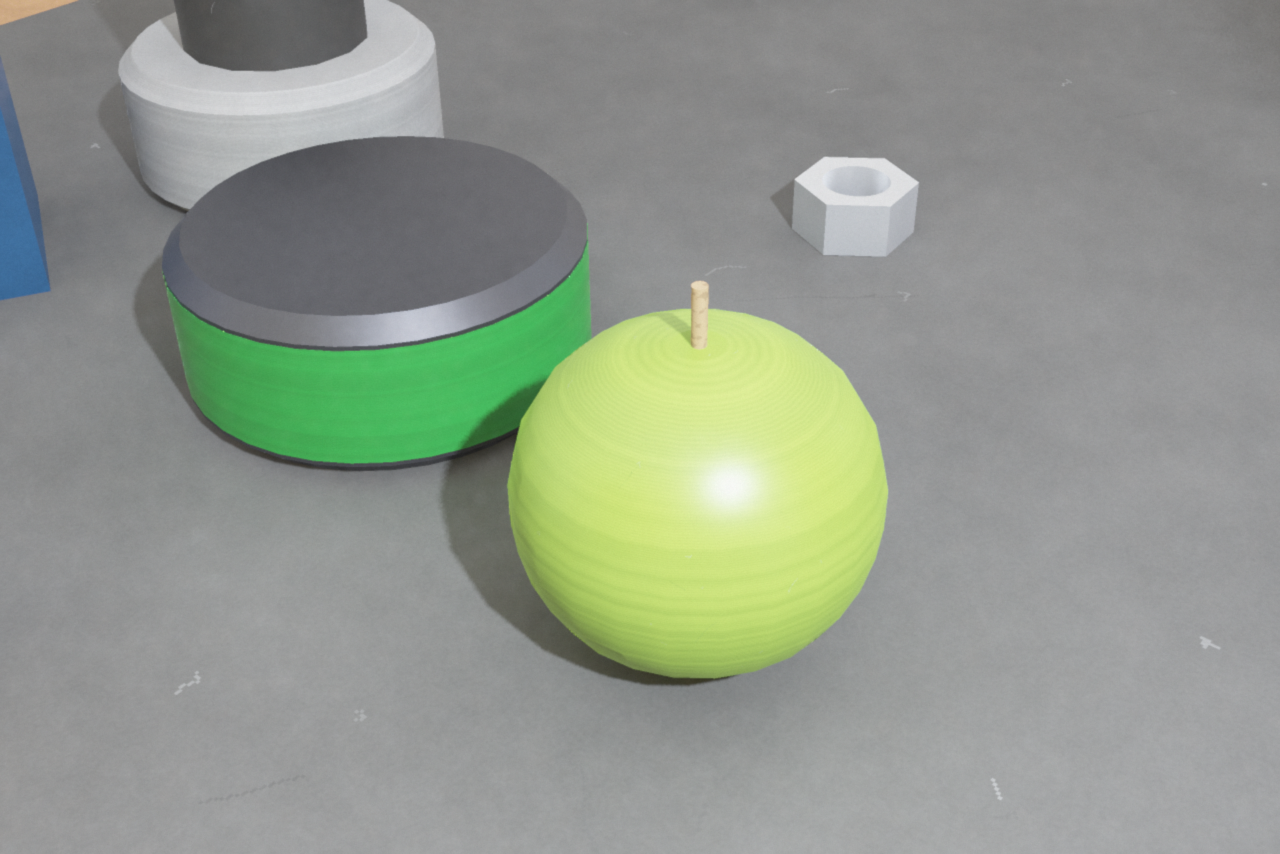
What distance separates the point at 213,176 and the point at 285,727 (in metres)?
0.17

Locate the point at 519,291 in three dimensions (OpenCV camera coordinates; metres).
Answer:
(-0.023, -0.025, 0.280)

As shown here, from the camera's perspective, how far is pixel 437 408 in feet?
0.92

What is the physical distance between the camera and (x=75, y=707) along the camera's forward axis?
0.786 ft

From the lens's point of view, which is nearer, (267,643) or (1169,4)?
(267,643)

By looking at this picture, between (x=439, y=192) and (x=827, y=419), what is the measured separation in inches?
4.85

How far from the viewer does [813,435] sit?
216mm

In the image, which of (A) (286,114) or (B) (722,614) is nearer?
(B) (722,614)

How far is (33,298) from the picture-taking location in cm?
34.5

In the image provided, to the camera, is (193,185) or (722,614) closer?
(722,614)

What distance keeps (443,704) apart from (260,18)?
0.631 feet

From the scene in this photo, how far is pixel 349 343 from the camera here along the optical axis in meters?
0.27

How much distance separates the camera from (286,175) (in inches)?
12.46

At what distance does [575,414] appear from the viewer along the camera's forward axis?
22.0 cm

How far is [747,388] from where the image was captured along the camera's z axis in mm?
216

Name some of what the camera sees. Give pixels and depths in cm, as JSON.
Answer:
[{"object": "nut", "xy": [854, 216], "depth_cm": 35.1}]

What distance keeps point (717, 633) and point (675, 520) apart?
0.02 meters

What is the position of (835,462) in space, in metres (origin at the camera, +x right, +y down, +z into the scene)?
(0.028, 0.005, 0.217)
